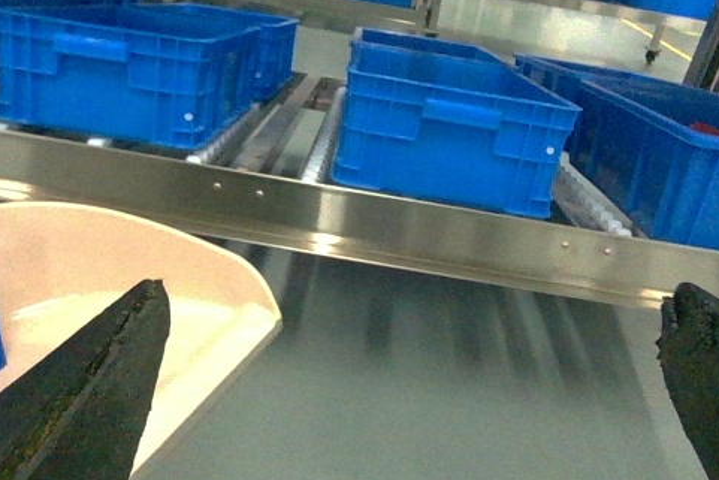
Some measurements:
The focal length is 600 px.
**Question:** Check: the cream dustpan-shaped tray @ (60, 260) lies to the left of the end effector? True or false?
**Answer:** true

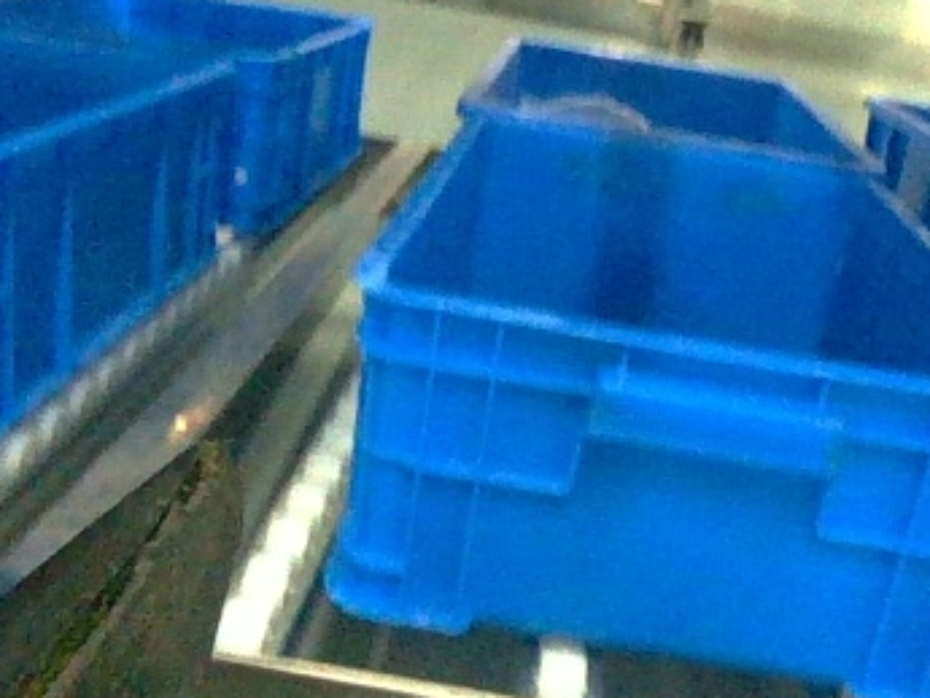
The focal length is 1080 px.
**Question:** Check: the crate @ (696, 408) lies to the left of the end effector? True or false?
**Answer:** false

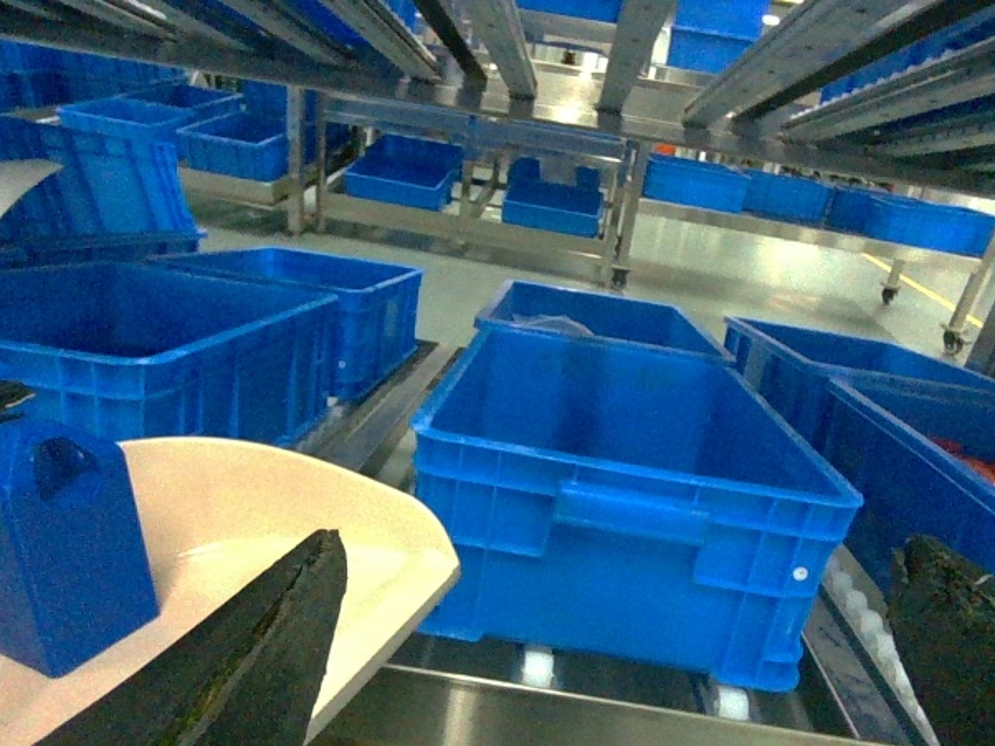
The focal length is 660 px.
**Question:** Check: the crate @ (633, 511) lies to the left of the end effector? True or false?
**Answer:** false

